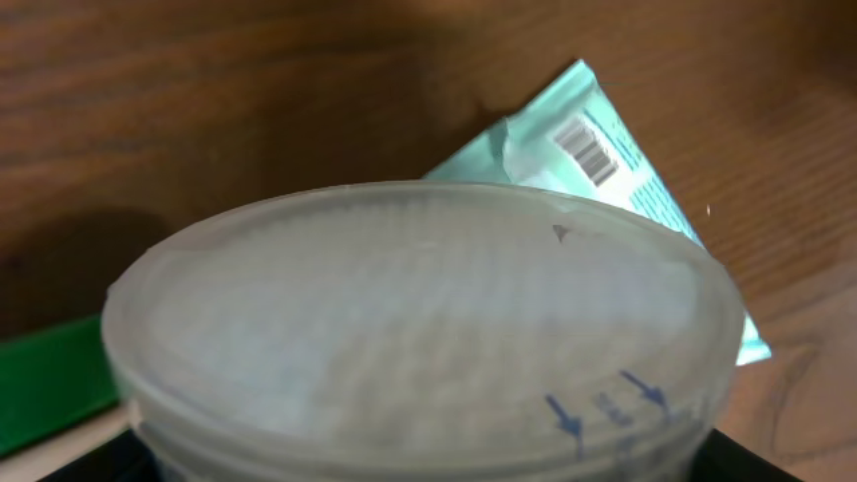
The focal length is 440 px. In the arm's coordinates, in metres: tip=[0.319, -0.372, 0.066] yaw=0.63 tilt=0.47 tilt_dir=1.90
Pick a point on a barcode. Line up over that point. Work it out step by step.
Barcode: pixel (579, 141)
Spot straight below the gripper: (400, 328)
Offset right in the picture ~ 0.061 m
Offset up in the picture ~ 0.070 m
Picture right, in the arm's axes = (cos(yaw), sin(yaw)) = (cos(0.63), sin(0.63)) = (0.808, 0.589)
Picture up, in the arm's axes = (-sin(yaw), cos(yaw)) = (-0.589, 0.808)
Move = offset right * picture right + offset up * picture up = 0.061 * (0.808, 0.589) + 0.070 * (-0.589, 0.808) = (0.008, 0.092) m
Target = tip + move = (0.319, -0.372) + (0.008, 0.092) = (0.327, -0.280) m
Length of the move = sqrt(0.008**2 + 0.092**2) = 0.092 m
Lined up already (within 0.02 m)? 0.092 >= 0.02, so no
